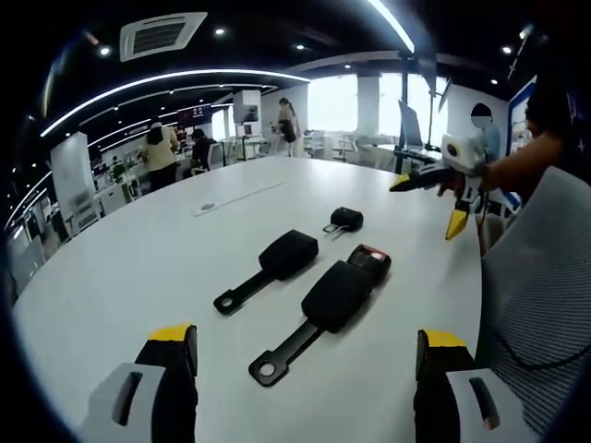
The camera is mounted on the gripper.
Need to know if the spot at pixel 367,102 is further from the camera than the spot at pixel 343,339. True or false?
True.
I need to know if the spot at pixel 335,249 is closer than 0.7 meters to the camera. True or false?
True.
How much extra depth does the spot at pixel 383,111 have over the spot at pixel 406,245? Tell me briefly.
Something like 3.263 meters.
What is the distance between the camera and the spot at pixel 254,327? Tell me briefly.
Depth: 0.182 meters.
What's the z-distance of the spot at pixel 459,193 from the camera? Tell me briefly.
About 0.231 meters.
